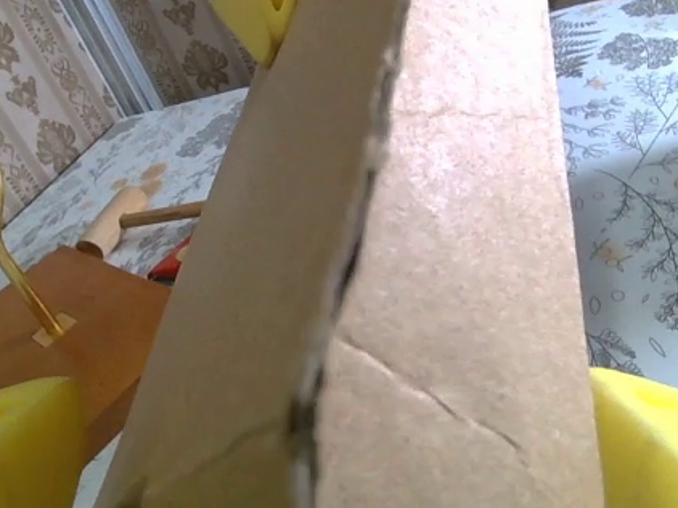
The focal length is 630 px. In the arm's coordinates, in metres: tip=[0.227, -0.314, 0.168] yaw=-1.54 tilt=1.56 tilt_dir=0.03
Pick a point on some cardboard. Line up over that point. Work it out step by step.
Cardboard: at (365, 385)
Going straight down, the gripper lands: below the image
Error right in the image: about 0.016 m
Error up in the image: about -0.030 m (measured parallel to the ground, though from here the point appears above the landing spot)
Image right, in the arm's axes = (cos(yaw), sin(yaw)) = (cos(-1.54), sin(-1.54)) = (0.031, -1.000)
Image up, in the arm's axes = (-sin(yaw), cos(yaw)) = (1.000, 0.031)
Move = error right * image right + error up * image up = 0.016 * (0.031, -1.000) + (-0.030) * (1.000, 0.031) = (-0.030, -0.017) m
Target = tip + move = (0.227, -0.314) + (-0.030, -0.017) = (0.197, -0.331) m
Length of the move = sqrt((-0.030)^2 + (-0.017)^2) = 0.034 m
Lined up before the move (within 0.02 m)? 0.034 >= 0.02, so no
